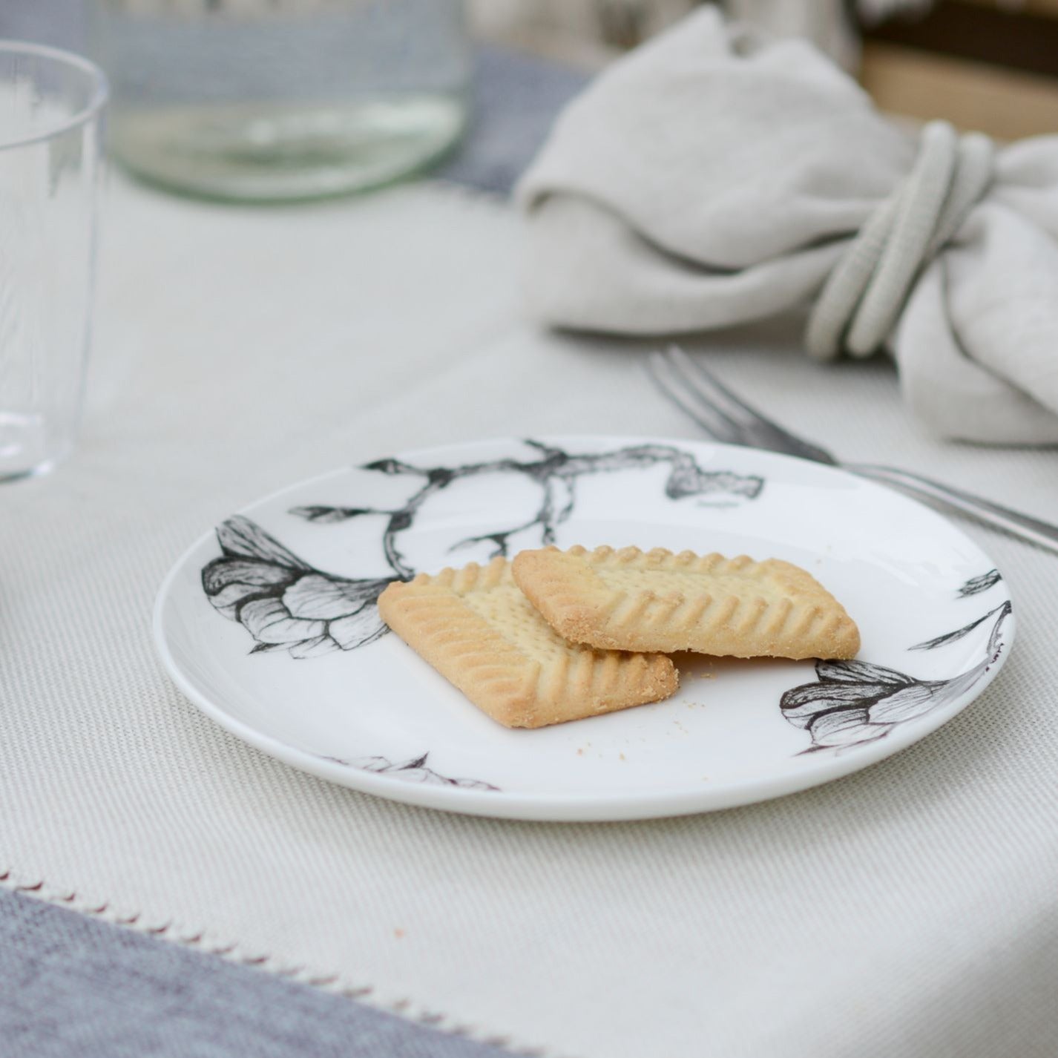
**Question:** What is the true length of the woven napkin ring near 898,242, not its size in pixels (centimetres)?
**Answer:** ~6.7 cm

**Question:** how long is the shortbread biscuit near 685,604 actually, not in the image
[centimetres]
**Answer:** ~6.2 cm

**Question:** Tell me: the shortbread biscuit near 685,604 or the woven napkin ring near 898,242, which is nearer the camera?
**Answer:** the shortbread biscuit

